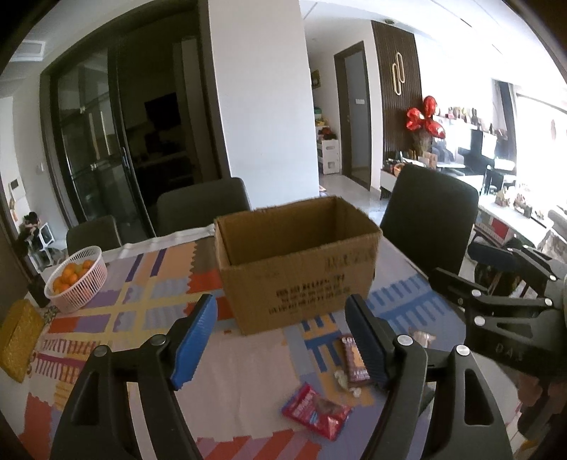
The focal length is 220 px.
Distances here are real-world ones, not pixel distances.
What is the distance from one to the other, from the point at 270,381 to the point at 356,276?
200 mm

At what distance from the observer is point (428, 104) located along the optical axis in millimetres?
1803

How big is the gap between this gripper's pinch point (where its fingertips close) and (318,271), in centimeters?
16.0

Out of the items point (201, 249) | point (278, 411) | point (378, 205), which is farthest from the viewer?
point (378, 205)

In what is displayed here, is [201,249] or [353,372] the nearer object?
[353,372]

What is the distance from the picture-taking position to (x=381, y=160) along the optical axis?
2.283 meters

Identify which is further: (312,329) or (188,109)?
(188,109)

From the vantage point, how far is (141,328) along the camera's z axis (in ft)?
1.134

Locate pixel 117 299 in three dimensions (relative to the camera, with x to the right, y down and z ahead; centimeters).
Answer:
(-40.4, 14.6, 41.5)

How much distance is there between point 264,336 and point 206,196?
0.604 m

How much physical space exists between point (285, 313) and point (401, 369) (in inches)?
10.75

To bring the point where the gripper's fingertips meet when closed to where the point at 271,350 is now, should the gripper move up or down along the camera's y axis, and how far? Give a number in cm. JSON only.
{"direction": "down", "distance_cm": 13.3}

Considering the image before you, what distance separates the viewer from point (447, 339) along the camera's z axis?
0.833 ft

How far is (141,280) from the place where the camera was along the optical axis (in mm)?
476

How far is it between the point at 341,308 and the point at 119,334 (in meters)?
0.441

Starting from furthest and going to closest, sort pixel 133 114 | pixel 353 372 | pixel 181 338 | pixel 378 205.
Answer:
pixel 378 205 > pixel 133 114 > pixel 353 372 > pixel 181 338

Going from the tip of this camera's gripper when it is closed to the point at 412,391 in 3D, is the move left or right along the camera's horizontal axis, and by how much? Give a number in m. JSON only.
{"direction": "right", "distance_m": 0.040}

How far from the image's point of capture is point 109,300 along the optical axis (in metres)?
0.412

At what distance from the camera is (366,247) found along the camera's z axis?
0.931 feet

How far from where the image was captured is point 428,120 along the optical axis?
1.815m

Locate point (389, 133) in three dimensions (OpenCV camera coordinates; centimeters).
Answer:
(127.0, -124.8, 208.4)

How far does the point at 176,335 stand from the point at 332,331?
11.61 inches

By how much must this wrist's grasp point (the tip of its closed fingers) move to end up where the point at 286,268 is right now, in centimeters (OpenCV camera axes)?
(0.7, -0.1, 13.7)

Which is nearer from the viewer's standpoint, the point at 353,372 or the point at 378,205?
the point at 353,372

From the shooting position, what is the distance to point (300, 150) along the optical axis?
1.351m

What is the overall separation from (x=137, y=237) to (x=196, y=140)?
93.0cm

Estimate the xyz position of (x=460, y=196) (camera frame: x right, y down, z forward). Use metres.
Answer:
(0.601, -0.149, 0.532)
